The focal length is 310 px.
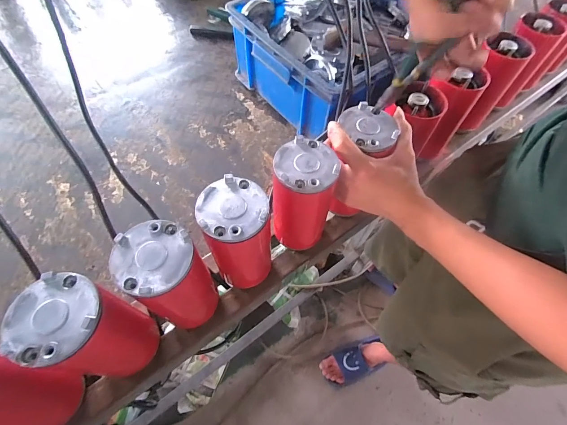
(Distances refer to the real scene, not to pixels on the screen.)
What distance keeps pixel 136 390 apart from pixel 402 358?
0.552 meters

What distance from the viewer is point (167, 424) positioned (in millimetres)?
1032

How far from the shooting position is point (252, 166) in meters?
0.561

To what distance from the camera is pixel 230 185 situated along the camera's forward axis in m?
0.330

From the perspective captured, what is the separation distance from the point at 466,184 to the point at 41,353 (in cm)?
57.1

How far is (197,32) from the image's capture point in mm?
743

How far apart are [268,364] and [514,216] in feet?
3.294

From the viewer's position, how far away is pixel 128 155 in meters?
0.563

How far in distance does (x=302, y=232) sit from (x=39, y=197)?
44.5 centimetres

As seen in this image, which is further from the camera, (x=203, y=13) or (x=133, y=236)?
(x=203, y=13)

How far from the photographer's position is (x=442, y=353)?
0.496 m

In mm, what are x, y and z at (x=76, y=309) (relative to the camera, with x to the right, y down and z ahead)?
(-179, 83, 263)

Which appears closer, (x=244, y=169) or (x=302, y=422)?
(x=244, y=169)

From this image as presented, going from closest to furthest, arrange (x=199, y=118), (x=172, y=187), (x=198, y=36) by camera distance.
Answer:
1. (x=172, y=187)
2. (x=199, y=118)
3. (x=198, y=36)

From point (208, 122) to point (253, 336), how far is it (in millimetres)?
705

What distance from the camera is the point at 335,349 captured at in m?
1.148

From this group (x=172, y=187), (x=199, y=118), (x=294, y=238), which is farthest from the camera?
(x=199, y=118)

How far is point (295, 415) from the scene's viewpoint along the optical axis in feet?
3.470

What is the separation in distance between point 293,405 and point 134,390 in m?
0.837

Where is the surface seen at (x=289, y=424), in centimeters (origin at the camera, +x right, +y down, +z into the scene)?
(1.9, 72.5, 104.3)

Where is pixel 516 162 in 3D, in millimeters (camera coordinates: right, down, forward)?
(288, -62, 377)

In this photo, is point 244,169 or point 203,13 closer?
point 244,169

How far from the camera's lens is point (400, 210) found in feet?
1.268
